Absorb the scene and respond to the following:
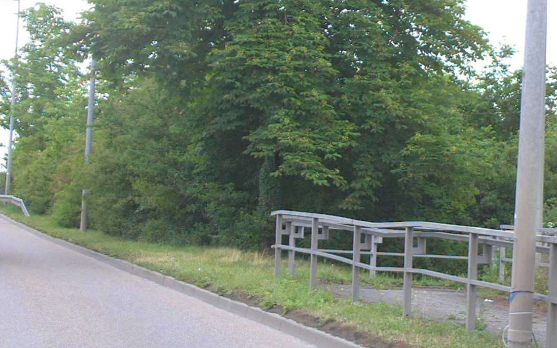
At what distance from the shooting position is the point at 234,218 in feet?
125

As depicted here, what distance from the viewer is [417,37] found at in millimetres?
35737

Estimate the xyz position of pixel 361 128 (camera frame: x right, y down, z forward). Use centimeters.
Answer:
(157, -85, 3363)

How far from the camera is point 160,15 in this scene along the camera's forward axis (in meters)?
34.1

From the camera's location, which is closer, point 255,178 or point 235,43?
point 235,43

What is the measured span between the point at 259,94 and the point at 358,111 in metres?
6.59

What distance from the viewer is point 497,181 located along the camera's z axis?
37.9 metres

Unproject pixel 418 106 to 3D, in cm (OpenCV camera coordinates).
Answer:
(269, -130, 3438)

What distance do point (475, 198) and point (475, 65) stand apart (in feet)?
8.89

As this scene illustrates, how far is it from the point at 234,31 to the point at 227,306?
13122mm

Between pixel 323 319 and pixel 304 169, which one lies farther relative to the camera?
pixel 304 169

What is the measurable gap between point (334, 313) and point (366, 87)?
15.7 m

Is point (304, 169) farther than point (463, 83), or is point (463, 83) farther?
point (463, 83)

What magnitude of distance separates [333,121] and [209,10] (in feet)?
10.8

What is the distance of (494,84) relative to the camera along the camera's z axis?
42.7 metres

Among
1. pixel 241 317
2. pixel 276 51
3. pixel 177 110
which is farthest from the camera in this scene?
pixel 177 110

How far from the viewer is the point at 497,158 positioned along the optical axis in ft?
126

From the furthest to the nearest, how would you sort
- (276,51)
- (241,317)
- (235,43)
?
1. (235,43)
2. (276,51)
3. (241,317)

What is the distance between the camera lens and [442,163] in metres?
33.9

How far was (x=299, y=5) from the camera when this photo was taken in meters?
33.8

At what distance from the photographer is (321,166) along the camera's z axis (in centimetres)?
3307

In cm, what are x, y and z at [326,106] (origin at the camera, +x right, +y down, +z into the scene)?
(91, -127, 3358)

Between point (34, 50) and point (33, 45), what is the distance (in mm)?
298
